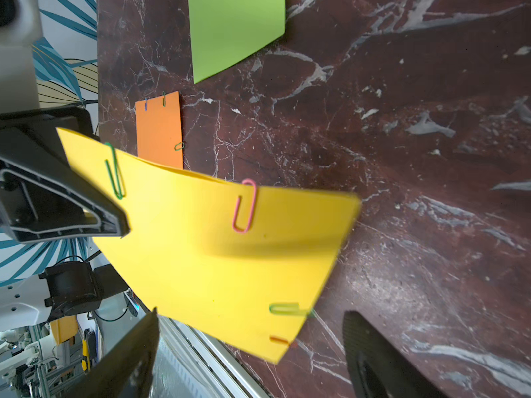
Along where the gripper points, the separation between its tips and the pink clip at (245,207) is 22 mm.
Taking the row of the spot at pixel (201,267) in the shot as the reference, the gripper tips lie below it.
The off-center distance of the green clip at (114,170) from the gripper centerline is 67 mm left.
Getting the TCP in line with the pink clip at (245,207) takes 3 mm left and 41 mm up.
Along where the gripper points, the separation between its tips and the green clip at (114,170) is 40 mm.
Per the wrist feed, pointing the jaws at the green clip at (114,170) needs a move up.
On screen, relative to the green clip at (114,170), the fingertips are lower.
